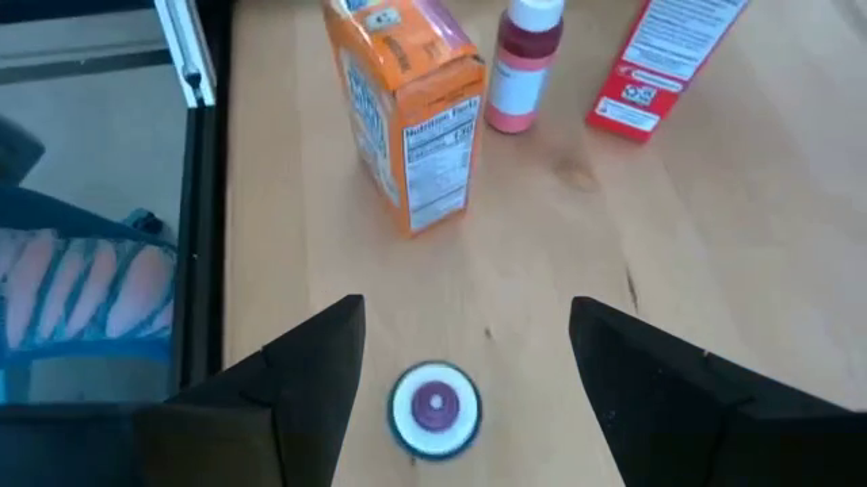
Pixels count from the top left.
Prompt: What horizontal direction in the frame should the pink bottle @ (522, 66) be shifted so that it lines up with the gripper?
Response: left

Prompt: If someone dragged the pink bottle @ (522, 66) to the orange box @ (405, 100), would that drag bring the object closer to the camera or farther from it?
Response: closer

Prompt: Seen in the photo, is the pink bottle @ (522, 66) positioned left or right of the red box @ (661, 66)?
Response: left

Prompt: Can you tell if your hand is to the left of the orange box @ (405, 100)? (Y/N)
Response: N

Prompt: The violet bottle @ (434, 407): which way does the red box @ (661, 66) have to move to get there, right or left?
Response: left

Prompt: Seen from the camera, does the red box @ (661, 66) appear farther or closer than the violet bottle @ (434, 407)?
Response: farther

